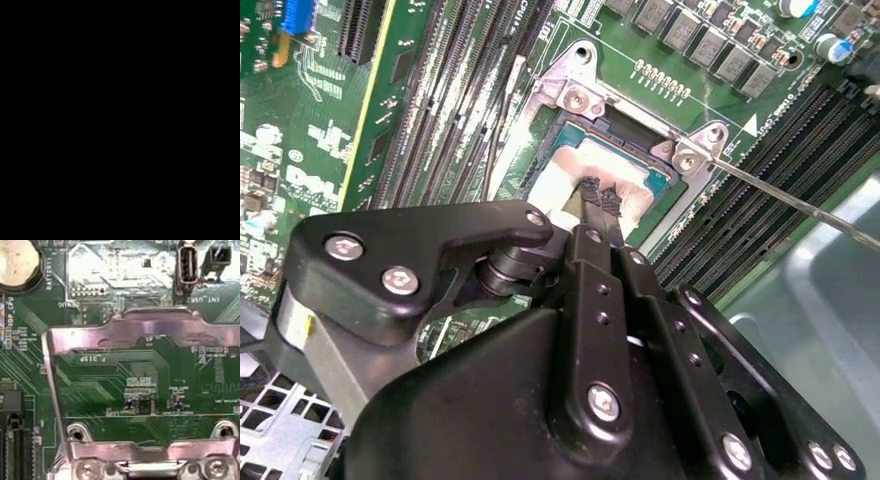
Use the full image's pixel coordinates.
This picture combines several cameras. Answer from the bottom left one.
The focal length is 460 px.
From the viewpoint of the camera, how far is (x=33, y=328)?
17.5 centimetres

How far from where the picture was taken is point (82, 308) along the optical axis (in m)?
0.176

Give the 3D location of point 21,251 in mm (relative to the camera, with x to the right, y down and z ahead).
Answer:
(-37, -41, 173)

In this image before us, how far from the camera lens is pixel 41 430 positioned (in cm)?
17.0

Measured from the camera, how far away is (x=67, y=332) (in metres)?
0.121

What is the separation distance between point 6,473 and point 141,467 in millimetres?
50

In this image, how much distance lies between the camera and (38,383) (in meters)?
0.172

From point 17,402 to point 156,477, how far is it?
5.6 centimetres

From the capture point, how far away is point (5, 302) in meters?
0.176

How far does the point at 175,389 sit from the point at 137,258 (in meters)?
0.053

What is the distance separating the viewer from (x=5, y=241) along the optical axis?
17.3 cm

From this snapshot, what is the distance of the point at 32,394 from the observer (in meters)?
0.172

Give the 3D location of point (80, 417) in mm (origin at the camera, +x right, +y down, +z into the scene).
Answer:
(-15, 22, 171)

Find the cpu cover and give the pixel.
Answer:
(156, 337)
